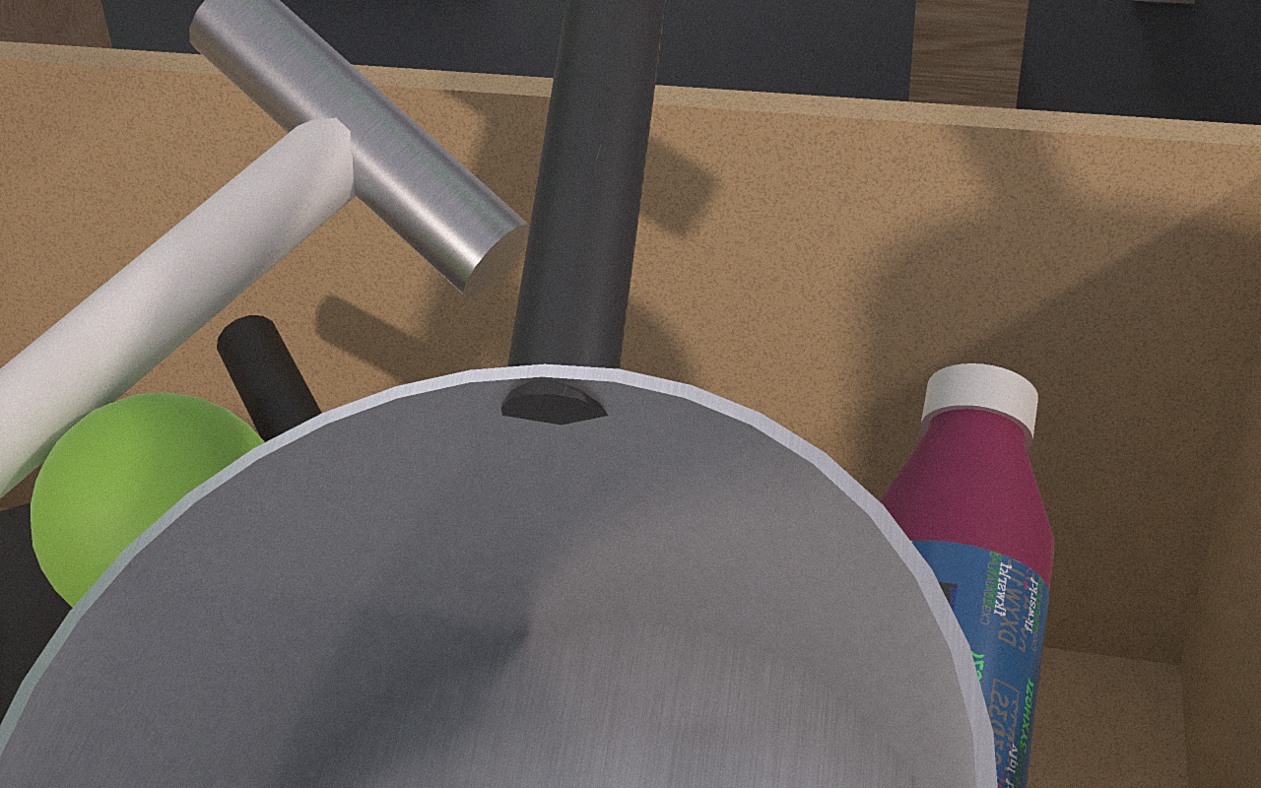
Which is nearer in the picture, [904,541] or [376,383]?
[904,541]

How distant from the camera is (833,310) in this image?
0.534 metres

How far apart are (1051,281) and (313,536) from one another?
0.284 metres

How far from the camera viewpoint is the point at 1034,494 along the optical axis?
0.402 m

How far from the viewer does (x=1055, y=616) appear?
23.28 inches

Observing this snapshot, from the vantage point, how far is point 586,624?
0.366 metres

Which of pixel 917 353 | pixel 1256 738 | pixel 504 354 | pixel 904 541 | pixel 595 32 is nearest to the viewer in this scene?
pixel 904 541

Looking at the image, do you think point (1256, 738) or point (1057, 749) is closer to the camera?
point (1256, 738)

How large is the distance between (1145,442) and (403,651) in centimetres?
29.4

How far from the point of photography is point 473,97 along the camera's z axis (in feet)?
1.695

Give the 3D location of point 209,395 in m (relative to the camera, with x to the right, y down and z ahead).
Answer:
(-0.168, 0.001, 0.624)

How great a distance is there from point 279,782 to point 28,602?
0.221 m

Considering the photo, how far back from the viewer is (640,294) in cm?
54.8

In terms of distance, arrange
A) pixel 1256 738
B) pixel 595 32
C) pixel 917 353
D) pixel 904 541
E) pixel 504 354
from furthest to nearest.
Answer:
pixel 504 354 > pixel 917 353 > pixel 1256 738 > pixel 595 32 > pixel 904 541

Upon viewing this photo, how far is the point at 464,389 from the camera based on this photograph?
0.980 feet

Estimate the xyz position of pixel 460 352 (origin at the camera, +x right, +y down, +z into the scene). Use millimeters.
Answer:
(-63, -16, 581)

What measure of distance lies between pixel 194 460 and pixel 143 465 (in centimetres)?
1.2

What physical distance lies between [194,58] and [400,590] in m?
0.278

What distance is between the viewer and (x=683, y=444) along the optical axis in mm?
298

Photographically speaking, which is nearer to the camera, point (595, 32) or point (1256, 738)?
point (595, 32)

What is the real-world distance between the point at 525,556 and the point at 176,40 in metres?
2.621

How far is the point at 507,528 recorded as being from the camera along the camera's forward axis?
13.17 inches

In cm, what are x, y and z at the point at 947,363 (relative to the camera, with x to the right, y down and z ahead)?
(10.8, -1.0, 53.6)
